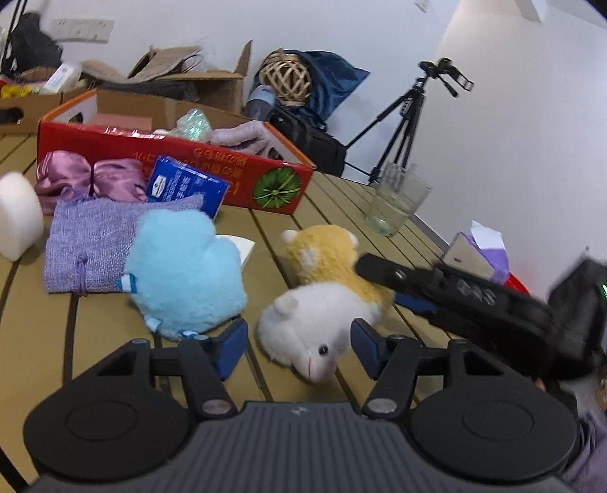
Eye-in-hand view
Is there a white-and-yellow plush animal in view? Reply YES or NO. YES
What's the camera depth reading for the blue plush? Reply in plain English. Approximately 15.4cm.
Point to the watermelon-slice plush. No watermelon-slice plush in view, so I can't say.
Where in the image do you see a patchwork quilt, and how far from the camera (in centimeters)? I can't answer that: there isn't a patchwork quilt in the photo.
